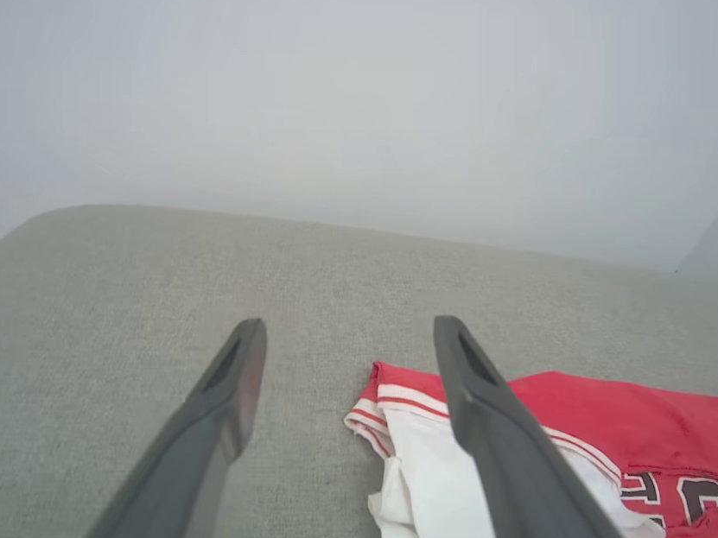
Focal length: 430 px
Taking the spot at pixel (x=584, y=397) as the reference, the spot at pixel (x=181, y=22) is farther away by 189 millimeters.
As far as I can tell, the spot at pixel (x=231, y=145) is 579 millimeters from the camera.
Seen from the camera, the spot at pixel (x=201, y=38) lies at a depth of 493 millimeters.
The distance from the camera to the shirt at (x=711, y=444) comes out to 292 millimeters.
